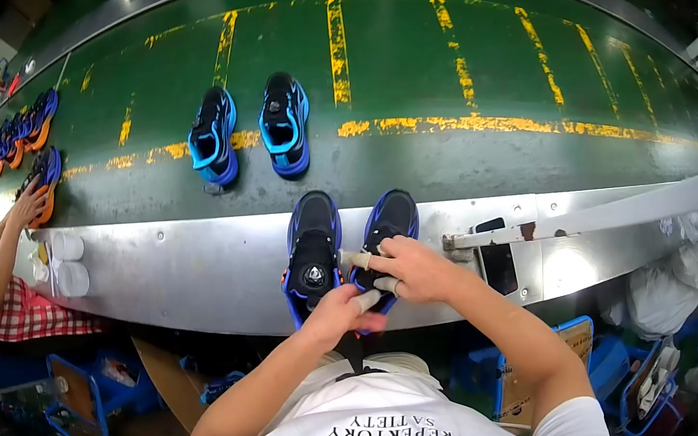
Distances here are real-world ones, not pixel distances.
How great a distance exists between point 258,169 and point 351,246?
0.251 meters

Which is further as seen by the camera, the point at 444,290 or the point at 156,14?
the point at 156,14

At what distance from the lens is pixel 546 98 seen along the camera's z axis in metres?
0.618

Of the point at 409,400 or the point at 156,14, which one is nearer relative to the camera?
the point at 409,400

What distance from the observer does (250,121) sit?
24.19 inches

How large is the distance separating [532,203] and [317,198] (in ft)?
1.505

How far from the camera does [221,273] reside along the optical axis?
0.547 metres

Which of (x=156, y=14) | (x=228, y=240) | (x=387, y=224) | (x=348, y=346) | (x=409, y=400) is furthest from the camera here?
(x=156, y=14)

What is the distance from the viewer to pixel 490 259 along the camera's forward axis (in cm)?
53.4

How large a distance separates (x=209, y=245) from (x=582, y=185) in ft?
2.944

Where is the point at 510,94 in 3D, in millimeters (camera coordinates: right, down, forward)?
(411, -303, 617)

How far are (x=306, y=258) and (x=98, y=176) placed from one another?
0.670m

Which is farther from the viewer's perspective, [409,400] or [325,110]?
[325,110]

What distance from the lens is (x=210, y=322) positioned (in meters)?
0.537

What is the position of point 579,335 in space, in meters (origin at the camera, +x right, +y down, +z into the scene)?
(0.710, 0.368, 0.646)

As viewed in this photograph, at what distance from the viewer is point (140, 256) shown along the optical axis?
1.806 feet

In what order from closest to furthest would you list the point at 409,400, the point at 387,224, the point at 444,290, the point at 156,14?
the point at 409,400 < the point at 444,290 < the point at 387,224 < the point at 156,14

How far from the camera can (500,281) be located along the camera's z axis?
527 millimetres

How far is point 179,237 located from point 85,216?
38.4 centimetres

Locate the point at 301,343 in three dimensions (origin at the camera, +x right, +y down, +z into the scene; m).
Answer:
(-0.054, 0.150, 0.328)

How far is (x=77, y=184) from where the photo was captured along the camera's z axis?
1.947ft

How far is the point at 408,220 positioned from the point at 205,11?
86.4 centimetres

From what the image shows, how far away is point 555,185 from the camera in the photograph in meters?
0.583
